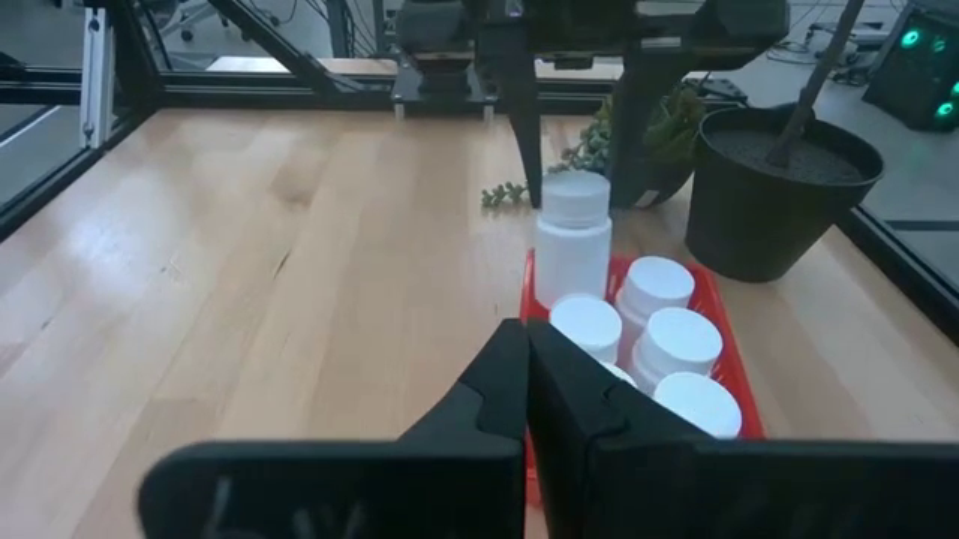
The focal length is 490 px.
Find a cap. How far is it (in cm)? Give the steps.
Location: (573, 192)
Endpoints: (543, 196), (609, 201)
Span in pixels = sqrt((609 - 543)**2 + (201 - 196)**2) = 66 px
Real span ~ 3.3 cm
Distance from the camera = focal length * real span / span in pixels = 490 * 3.3 / 66 = 24.5 cm
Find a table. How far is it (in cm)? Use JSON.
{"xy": [450, 322], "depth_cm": 33.5}
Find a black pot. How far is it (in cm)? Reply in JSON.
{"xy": [779, 196], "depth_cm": 31.7}
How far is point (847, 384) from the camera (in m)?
0.305
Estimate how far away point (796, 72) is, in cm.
326.7
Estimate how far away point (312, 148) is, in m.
0.519
